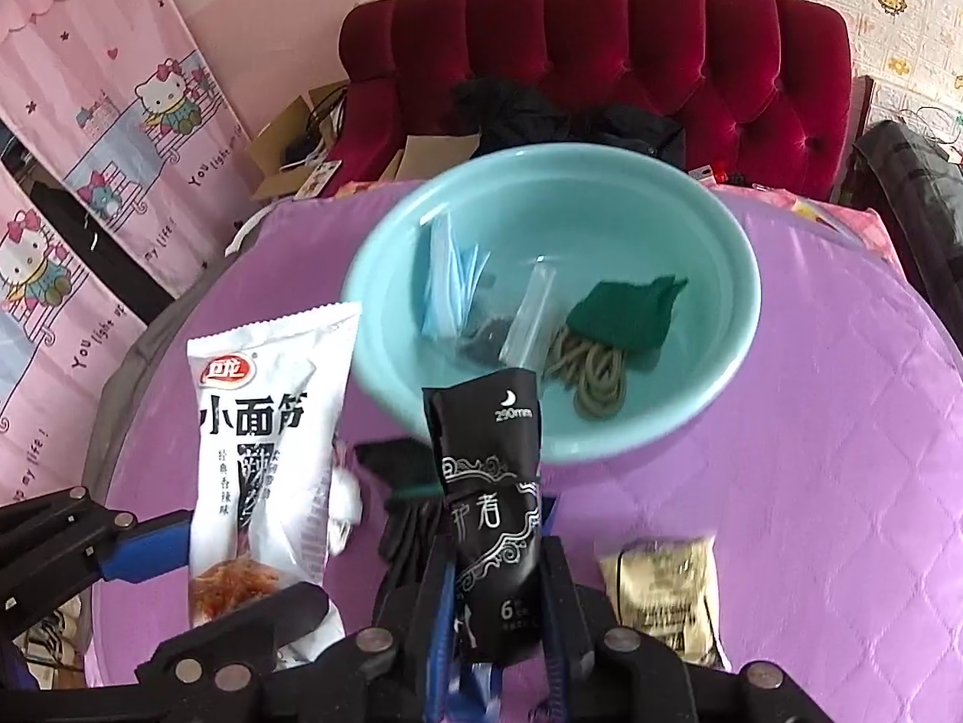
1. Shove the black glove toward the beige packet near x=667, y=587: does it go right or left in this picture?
Right.
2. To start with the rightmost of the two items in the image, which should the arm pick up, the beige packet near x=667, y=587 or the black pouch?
The beige packet.
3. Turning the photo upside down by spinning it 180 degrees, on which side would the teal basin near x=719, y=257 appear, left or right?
Left.
